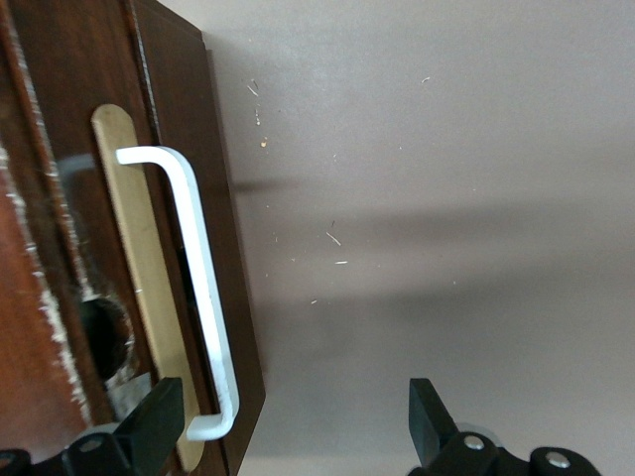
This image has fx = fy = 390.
Check if the handle at (203, 297) is closer to camera than point (440, 205).
Options: No | Yes
=> Yes
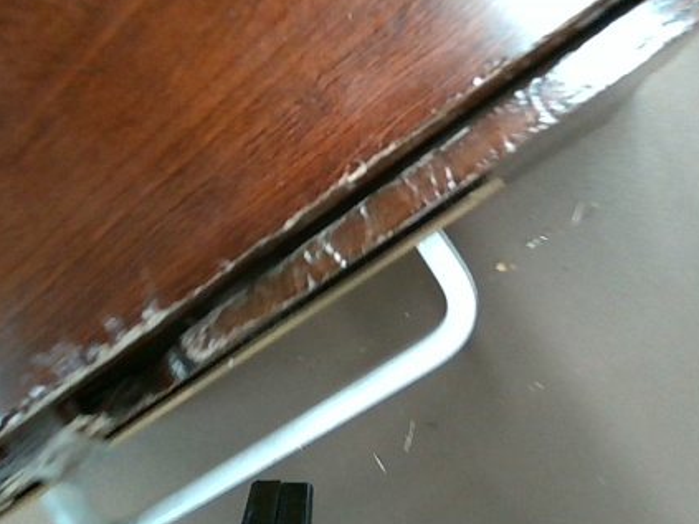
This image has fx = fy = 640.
Check if point (37, 187) is closer to camera than point (551, 199).
Options: Yes | No
=> Yes
